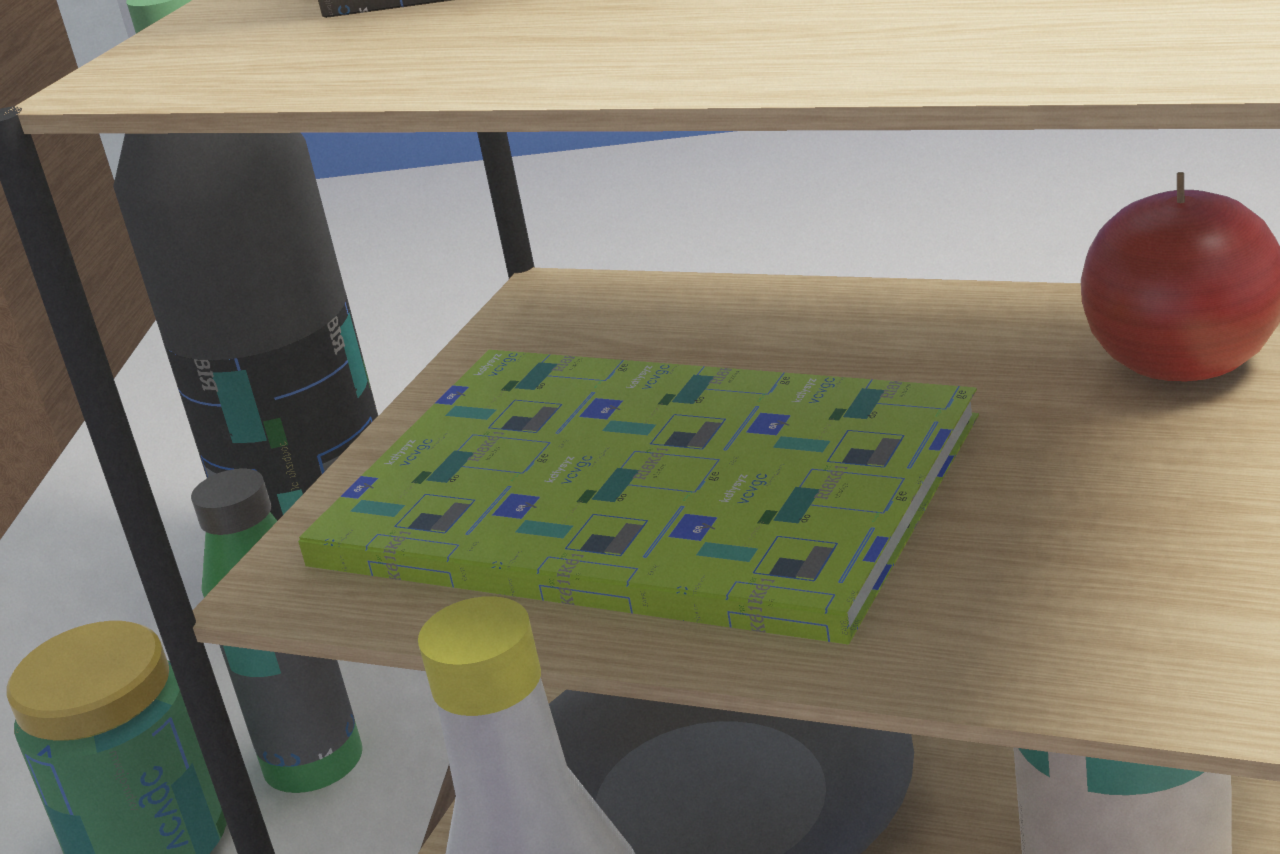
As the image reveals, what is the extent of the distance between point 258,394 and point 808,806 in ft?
1.028

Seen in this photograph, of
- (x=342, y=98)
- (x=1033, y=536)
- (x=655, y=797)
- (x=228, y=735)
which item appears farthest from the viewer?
(x=655, y=797)

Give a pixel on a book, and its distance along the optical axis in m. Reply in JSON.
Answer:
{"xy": [655, 490], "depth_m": 0.617}

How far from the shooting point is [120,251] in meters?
2.347

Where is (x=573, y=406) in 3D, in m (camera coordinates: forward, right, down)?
(0.676, -0.024, -0.007)

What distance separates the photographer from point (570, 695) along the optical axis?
0.807 meters

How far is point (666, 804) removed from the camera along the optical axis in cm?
76.1

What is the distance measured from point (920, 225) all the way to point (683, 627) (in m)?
0.706

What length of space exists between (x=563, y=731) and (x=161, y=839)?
6.67 inches

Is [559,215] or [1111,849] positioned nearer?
[1111,849]

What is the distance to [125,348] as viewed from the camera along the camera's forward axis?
2337 mm

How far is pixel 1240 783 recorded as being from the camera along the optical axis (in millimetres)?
724

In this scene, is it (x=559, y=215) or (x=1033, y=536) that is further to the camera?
(x=559, y=215)

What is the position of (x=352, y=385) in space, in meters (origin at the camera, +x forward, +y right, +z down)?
(0.889, -0.136, -0.020)

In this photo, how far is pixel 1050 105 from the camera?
1.340 ft

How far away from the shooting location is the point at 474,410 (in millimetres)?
685

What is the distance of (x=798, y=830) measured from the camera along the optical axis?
28.95 inches

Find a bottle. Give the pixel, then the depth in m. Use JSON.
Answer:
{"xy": [268, 684], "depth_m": 0.792}

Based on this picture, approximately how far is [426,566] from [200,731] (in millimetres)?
98
